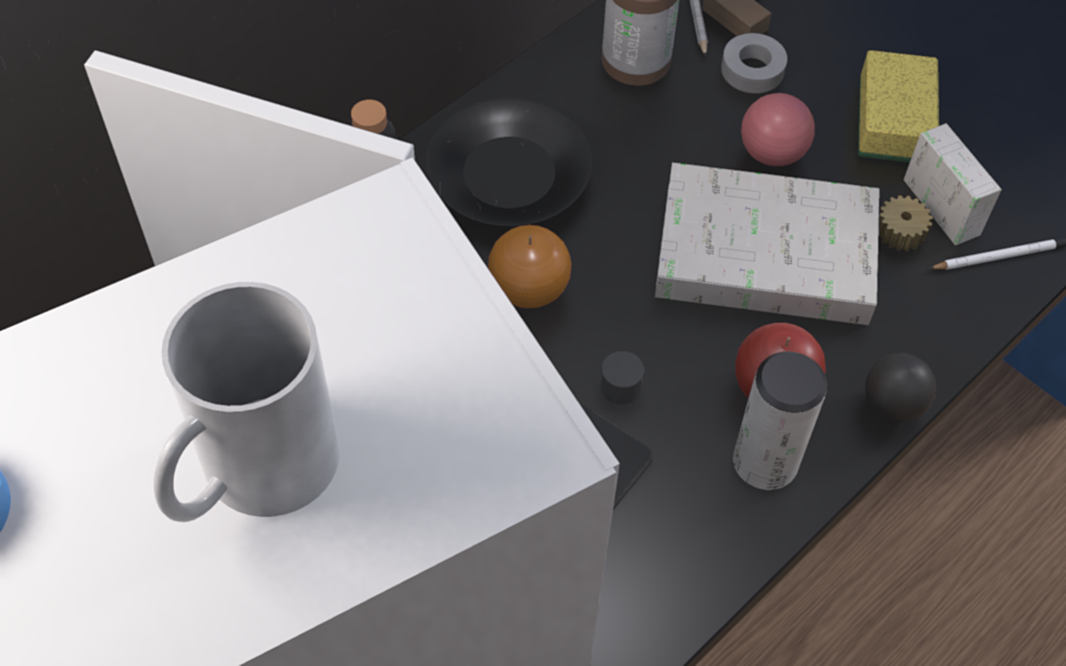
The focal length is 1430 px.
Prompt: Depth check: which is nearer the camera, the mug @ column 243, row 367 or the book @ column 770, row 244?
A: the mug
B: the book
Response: A

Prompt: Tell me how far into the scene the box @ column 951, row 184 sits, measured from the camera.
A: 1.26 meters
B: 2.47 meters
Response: A

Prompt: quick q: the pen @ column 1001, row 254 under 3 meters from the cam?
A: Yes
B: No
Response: A

